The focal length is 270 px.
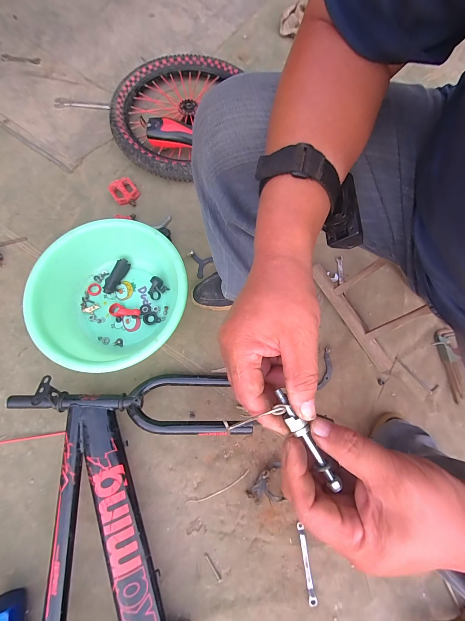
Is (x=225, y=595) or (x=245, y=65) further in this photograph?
(x=245, y=65)

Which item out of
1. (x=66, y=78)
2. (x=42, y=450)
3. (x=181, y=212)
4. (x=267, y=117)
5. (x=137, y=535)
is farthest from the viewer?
(x=66, y=78)

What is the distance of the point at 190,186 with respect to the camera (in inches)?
32.73

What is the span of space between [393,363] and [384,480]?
0.590 meters

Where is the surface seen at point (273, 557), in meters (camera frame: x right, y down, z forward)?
(0.085, 0.518, 0.558)

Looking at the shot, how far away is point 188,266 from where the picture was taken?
0.745 m

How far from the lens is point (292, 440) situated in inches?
7.78

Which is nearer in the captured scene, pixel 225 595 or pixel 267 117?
pixel 267 117

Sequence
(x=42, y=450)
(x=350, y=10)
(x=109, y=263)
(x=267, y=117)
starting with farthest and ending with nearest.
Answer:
(x=109, y=263), (x=42, y=450), (x=267, y=117), (x=350, y=10)

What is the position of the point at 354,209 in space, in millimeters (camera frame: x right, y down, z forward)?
(115, -95, 250)

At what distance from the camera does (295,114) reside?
0.698 ft

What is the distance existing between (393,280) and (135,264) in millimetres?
711

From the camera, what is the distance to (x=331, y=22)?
0.663 feet

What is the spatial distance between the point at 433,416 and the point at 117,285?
859mm

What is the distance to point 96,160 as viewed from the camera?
852mm

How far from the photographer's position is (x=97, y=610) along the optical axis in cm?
52.1

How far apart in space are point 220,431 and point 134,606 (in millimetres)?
315

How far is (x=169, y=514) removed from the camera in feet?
1.874

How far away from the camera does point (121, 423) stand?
0.626 meters

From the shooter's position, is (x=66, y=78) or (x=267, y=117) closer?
(x=267, y=117)

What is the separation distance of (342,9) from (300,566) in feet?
2.743

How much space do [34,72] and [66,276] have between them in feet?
2.809

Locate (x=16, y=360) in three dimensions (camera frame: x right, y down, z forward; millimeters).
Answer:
(-537, 124, 659)
